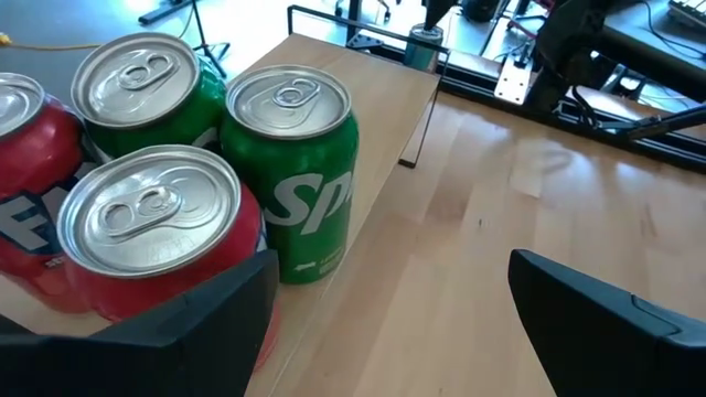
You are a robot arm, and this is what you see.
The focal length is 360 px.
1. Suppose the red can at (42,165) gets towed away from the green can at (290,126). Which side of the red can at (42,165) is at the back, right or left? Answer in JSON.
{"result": "right"}
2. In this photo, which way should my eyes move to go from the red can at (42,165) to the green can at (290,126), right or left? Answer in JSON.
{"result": "right"}
